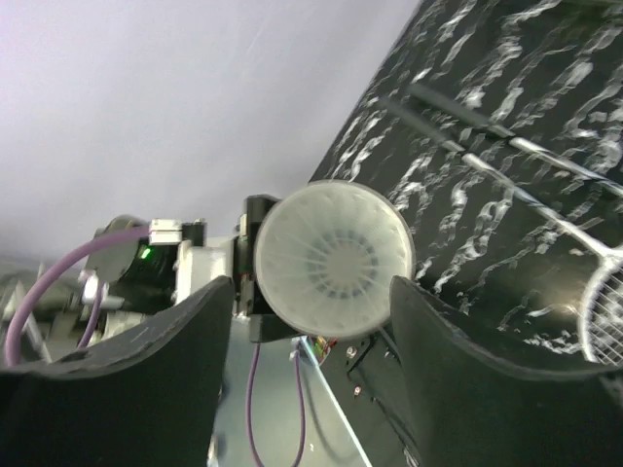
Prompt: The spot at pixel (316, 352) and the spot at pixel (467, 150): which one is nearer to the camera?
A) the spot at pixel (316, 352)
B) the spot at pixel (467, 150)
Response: B)

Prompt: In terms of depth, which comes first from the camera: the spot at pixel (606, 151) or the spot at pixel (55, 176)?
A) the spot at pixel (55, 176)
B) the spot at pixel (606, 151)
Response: B)

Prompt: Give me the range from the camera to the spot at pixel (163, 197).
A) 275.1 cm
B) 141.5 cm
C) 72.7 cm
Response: C)

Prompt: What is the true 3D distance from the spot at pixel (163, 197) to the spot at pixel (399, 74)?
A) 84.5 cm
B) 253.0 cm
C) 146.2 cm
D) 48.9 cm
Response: D)

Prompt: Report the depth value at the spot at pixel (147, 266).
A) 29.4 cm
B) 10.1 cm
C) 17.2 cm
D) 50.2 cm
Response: A)

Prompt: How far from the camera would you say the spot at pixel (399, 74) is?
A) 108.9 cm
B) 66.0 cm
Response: B)

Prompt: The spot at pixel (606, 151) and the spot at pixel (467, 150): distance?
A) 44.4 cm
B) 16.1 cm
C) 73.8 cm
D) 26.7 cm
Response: B)

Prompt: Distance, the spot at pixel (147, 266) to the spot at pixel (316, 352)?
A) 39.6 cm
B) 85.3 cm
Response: A)

